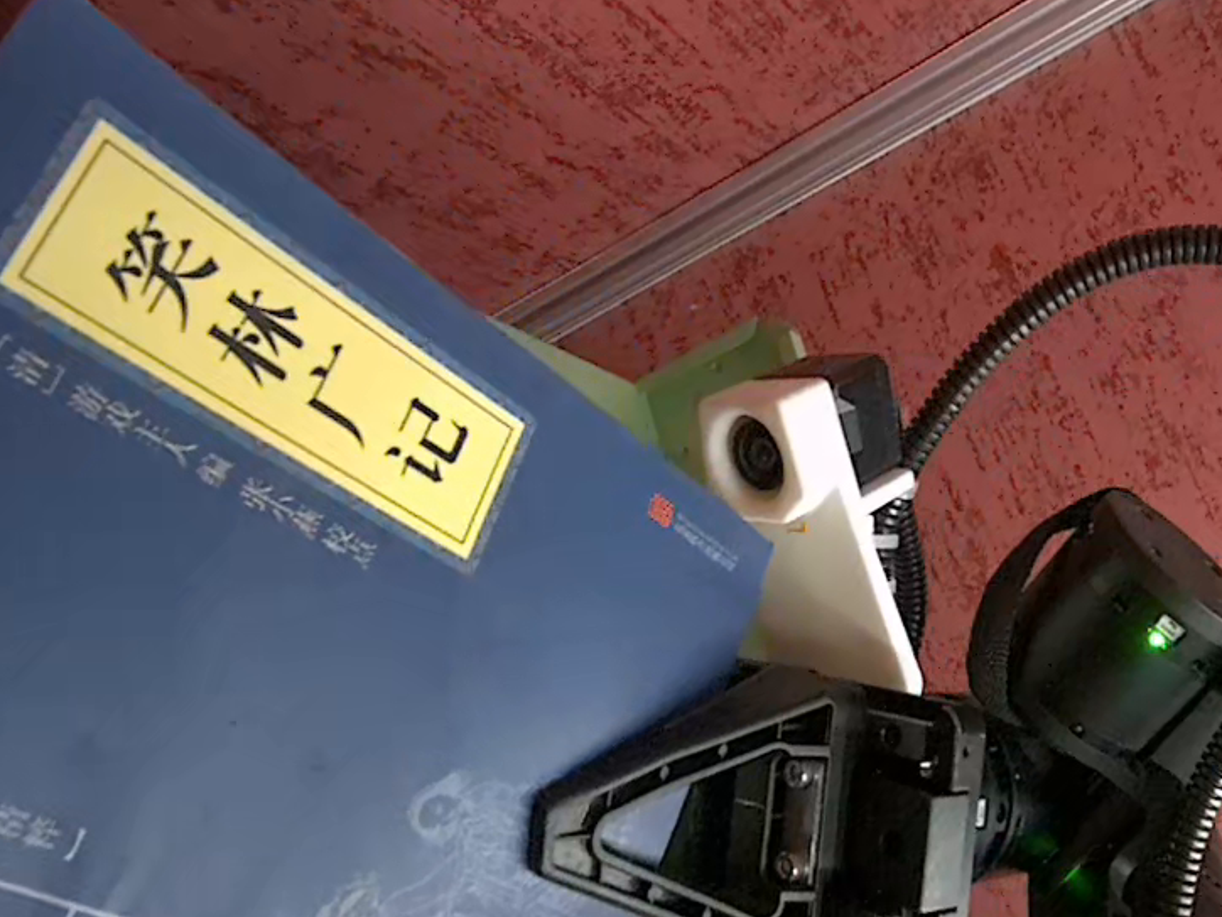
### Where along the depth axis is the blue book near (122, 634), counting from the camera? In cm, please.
18.5 cm

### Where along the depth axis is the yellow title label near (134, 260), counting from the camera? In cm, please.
18.8 cm

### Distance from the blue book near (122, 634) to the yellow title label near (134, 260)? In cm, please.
5.7 cm

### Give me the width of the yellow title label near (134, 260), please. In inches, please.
1.2 in

